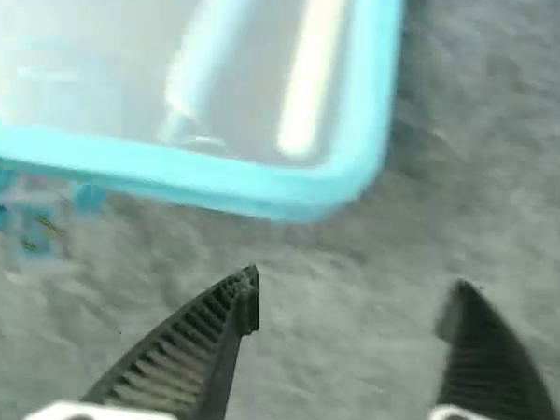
Query: Estimate the distance that separates the point at (x=236, y=287) and the point at (x=91, y=378). In cm, please.
Result: 12.8
Query: So how far away from us is the point at (x=217, y=7) in this picture, in cm?
Result: 16.7
Query: How far from the camera would you say the point at (x=81, y=206) is, in cm?
Result: 18.8
